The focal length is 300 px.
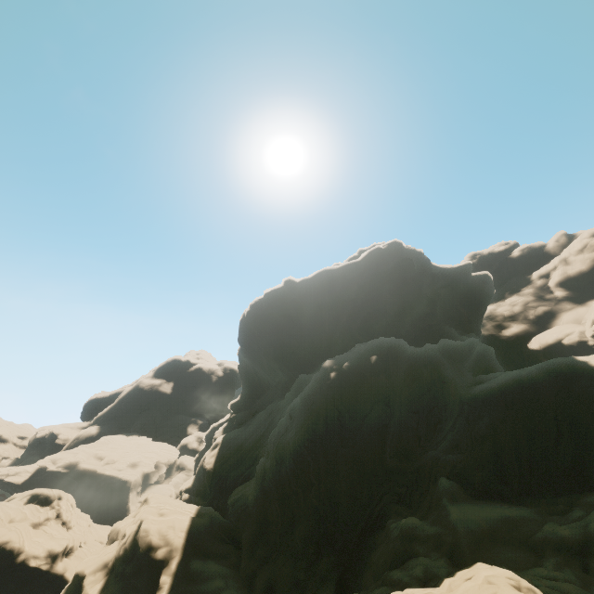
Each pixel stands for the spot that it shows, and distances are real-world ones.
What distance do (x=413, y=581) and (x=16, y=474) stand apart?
87666 millimetres

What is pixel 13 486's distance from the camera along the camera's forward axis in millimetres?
63875

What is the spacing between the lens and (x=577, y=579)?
14281 millimetres

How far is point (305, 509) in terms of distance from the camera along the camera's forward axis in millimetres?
25375

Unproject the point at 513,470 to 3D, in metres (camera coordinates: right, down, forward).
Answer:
(16.55, 13.22, 22.69)

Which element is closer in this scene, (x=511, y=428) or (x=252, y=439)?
(x=511, y=428)

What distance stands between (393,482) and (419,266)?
37.2 metres

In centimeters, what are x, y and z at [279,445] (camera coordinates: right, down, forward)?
(-166, 1434, 2877)

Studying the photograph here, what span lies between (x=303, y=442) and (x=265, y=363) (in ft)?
101

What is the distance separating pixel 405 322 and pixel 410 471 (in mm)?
26049

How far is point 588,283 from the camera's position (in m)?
77.3

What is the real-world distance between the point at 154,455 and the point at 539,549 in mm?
82093

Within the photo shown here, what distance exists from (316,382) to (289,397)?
13600 mm

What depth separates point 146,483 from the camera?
68812 millimetres

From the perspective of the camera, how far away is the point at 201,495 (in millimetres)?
45500

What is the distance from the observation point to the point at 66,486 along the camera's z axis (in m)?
65.7

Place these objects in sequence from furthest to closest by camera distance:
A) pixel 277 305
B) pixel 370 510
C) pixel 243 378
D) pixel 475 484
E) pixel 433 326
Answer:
pixel 243 378, pixel 277 305, pixel 433 326, pixel 370 510, pixel 475 484

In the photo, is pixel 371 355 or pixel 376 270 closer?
pixel 371 355

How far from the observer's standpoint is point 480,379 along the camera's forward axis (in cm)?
3131

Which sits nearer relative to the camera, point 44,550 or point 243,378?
point 44,550

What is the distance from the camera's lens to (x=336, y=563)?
23.8 metres

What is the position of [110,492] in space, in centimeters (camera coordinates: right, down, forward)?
(-3977, 4175, 6347)

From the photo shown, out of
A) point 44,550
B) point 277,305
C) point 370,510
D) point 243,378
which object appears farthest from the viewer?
point 243,378
